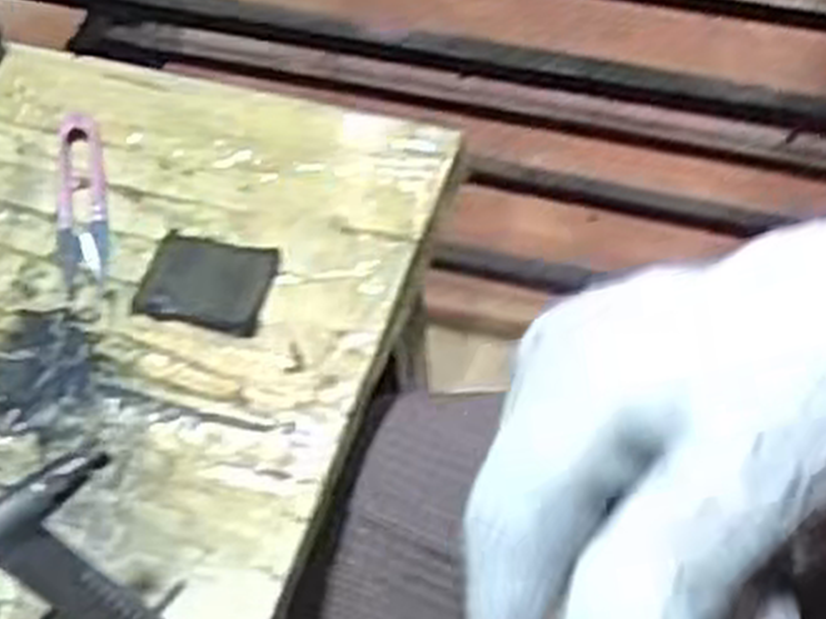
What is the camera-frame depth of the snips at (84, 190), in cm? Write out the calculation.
Opposite edges: (81, 114), (91, 282)
Actual span parallel to the image plane ≈ 8.0 cm
Span in pixels = sqrt((91 - 81)^2 + (282 - 114)^2) = 168 px
Focal length ≈ 1240 px
Depth = focal length * actual span / span in pixels = 1240 * 8.0 / 168 = 59.0 cm
